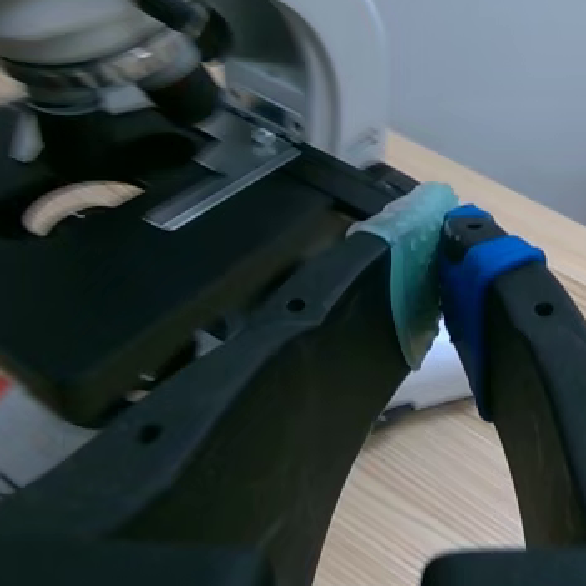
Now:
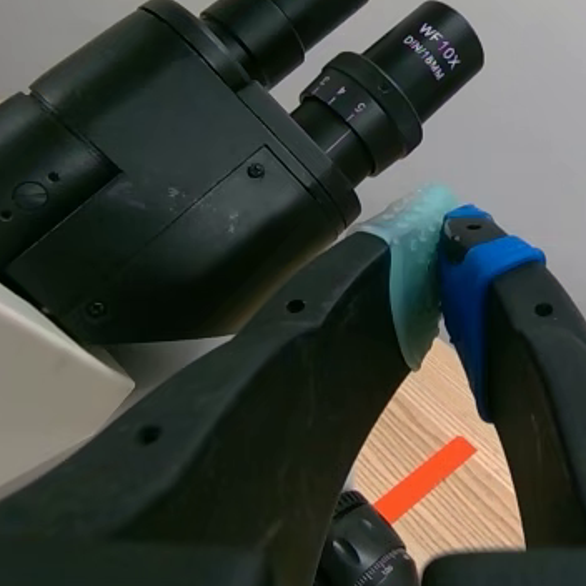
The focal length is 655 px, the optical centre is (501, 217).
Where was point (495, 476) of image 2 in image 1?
hidden
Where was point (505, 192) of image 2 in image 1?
[432, 56]
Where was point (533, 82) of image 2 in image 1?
out of view
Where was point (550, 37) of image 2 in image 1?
out of view
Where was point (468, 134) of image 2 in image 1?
out of view
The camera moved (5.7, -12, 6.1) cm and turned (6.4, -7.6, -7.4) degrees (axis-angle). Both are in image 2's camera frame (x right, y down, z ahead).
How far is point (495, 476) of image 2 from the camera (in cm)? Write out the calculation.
Same point in image 1: hidden, so can't triangulate
Estimated depth ≈ 49.2 cm
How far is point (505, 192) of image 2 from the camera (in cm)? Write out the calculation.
Same point in image 1: (432, 56)
Lens distortion: small
Corrected for the turn = (432, 56) rotated by (-6.4, 7.6, 7.4) degrees = (536, 130)
Disparity in y = 130 - 192 = -62 px
Pixels from centre = 130 - 217 = -87 px
Depth = (focal length * move down - pixels from centre * move ahead) / disparity = (655 * (-12) - (-87) * 6.1) / (-62) = (-7860 - (-530.7)) / (-62) = -7329.3 / (-62) = 118.2 cm
